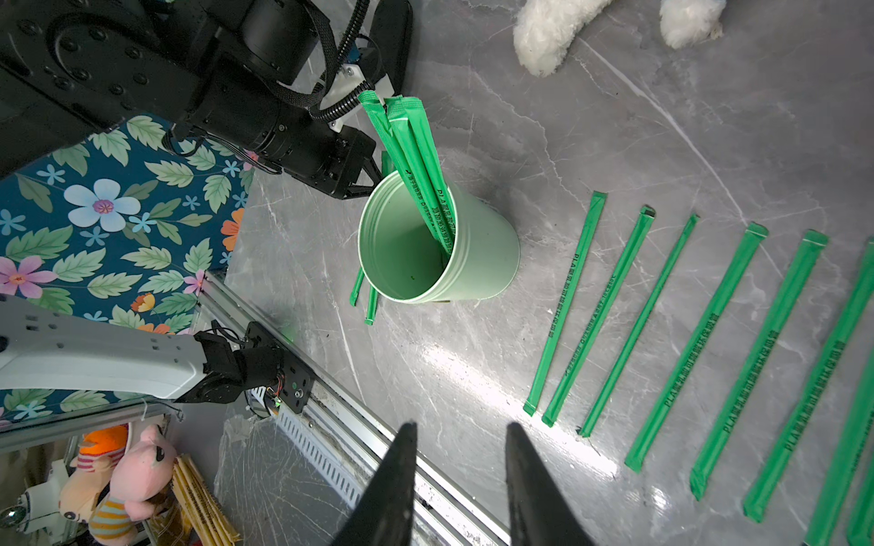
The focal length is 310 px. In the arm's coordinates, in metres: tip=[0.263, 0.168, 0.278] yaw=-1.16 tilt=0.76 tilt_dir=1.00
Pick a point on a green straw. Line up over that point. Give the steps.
Green straw: at (754, 234)
Where the gripper would land: (569, 351)
Offset right in the picture ≈ 0.157 m
Offset up in the picture ≈ 0.102 m
Picture right, in the arm's axes = (cos(yaw), sin(yaw)) = (cos(-1.16), sin(-1.16)) = (0.399, -0.917)
Picture up, in the arm's axes = (-sin(yaw), cos(yaw)) = (0.917, 0.399)
Move = offset right · picture right + offset up · picture up = 0.157 · (0.399, -0.917) + 0.102 · (0.917, 0.399) = (0.156, -0.103) m
Goal = tip + move = (0.263, 0.168) + (0.156, -0.103) = (0.419, 0.065) m
Length of the move = √(0.156² + (-0.103)²) = 0.187 m
Lined up to begin with (within 0.02 m)? 0.187 ≥ 0.02, so no
